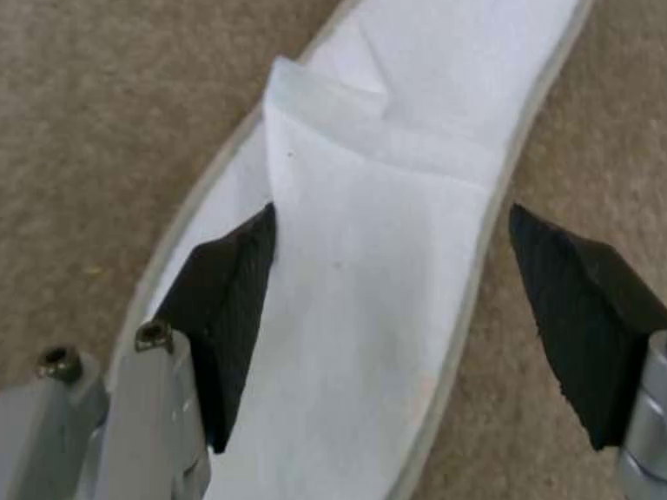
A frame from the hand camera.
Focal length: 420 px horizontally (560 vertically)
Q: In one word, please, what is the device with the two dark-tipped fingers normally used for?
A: Gripping
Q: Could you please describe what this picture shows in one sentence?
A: A gripper with two dark-padded fingers is positioned over a long, white, soft-looking item with a folded flap and a greyish edge, lying on a brown surface.
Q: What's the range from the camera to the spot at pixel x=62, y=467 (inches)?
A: 3.0
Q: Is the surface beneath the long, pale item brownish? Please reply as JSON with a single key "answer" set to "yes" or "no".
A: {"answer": "yes"}
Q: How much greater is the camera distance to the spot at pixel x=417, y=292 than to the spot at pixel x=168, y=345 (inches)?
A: 3.1
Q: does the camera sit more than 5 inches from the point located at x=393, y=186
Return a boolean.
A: true
